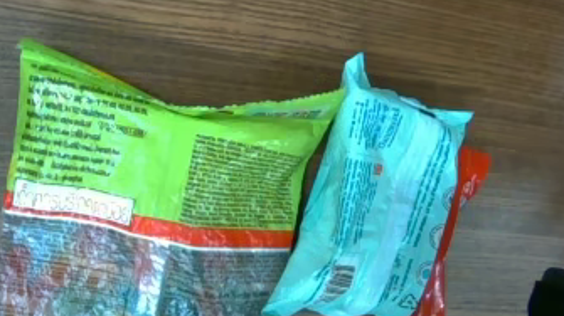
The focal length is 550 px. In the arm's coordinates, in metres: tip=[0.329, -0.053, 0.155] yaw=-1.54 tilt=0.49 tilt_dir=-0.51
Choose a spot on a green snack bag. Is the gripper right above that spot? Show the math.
Green snack bag: pixel (152, 190)
Going straight down, the gripper lands at: (170, 175)
Offset right in the picture ≈ -0.007 m
Offset up in the picture ≈ -0.007 m
Picture right, in the arm's axes = (cos(yaw), sin(yaw)) = (cos(-1.54), sin(-1.54)) = (0.031, -1.000)
Picture up, in the arm's axes = (-sin(yaw), cos(yaw)) = (1.000, 0.031)
Move = offset right × picture right + offset up × picture up = -0.007 × (0.031, -1.000) + (-0.007) × (1.000, 0.031) = (-0.007, 0.007) m
New position = tip + move = (0.329, -0.053) + (-0.007, 0.007) = (0.322, -0.046) m
Length of the move = √((-0.007)² + 0.007²) = 0.010 m
Lined up (within 0.02 m)? 0.010 < 0.02, so yes
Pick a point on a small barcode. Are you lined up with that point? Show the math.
Small barcode: pixel (339, 281)
Going straight down, the gripper lands at: (170, 175)
Offset right in the picture ≈ 0.075 m
Offset up in the picture ≈ -0.049 m
Picture right, in the arm's axes = (cos(yaw), sin(yaw)) = (cos(-1.54), sin(-1.54)) = (0.031, -1.000)
Picture up, in the arm's axes = (-sin(yaw), cos(yaw)) = (1.000, 0.031)
Move = offset right × picture right + offset up × picture up = 0.075 × (0.031, -1.000) + (-0.049) × (1.000, 0.031) = (-0.047, -0.077) m
New position = tip + move = (0.329, -0.053) + (-0.047, -0.077) = (0.282, -0.130) m
Length of the move = √((-0.047)² + (-0.077)²) = 0.090 m
Lined up (within 0.02 m)? 0.090 ≥ 0.02, so no
